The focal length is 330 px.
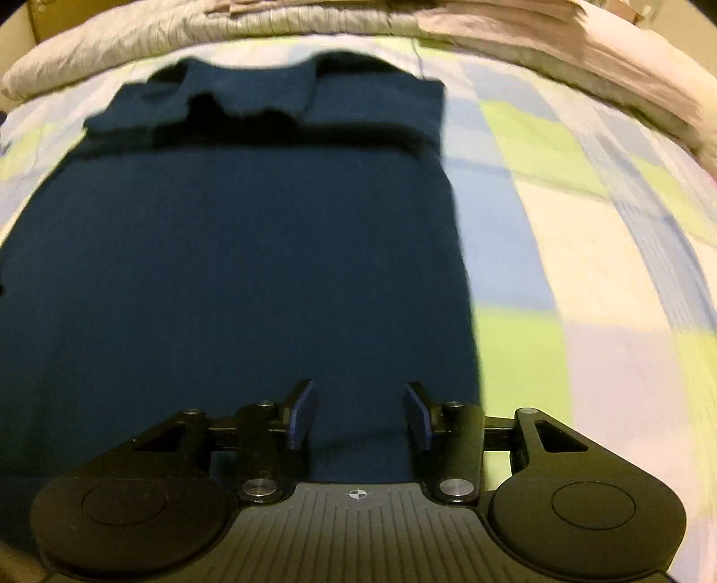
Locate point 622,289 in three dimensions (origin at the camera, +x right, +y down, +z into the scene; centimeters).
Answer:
(21.0, -1.8, 21.0)

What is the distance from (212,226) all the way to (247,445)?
0.162 metres

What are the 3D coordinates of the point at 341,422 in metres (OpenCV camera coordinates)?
(-0.008, 0.048, 0.142)

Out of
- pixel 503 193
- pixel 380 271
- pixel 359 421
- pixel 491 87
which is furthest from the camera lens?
pixel 491 87

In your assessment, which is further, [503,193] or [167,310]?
[503,193]

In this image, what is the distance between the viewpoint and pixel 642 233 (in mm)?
257

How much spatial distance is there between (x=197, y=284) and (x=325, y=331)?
77mm

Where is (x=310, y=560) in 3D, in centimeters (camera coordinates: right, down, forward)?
(-0.8, 3.8, 4.1)

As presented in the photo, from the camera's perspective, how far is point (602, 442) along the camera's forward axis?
147 millimetres

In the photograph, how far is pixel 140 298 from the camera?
6.47 inches

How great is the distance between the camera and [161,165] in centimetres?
22.5

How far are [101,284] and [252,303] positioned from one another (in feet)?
0.357

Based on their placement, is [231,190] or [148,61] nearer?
[231,190]

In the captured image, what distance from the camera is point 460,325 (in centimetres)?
17.5

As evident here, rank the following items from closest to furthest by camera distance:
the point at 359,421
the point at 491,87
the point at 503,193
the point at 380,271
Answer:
1. the point at 359,421
2. the point at 380,271
3. the point at 503,193
4. the point at 491,87

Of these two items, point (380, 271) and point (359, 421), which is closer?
point (359, 421)

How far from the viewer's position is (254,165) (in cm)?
22.6

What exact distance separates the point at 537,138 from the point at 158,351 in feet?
1.398

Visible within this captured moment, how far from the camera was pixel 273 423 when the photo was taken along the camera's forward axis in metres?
0.086

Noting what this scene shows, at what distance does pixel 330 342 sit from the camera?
163 millimetres

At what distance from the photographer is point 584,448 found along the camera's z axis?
0.218ft

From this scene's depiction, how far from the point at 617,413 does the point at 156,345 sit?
0.269 m

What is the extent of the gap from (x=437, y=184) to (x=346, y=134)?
0.295 ft
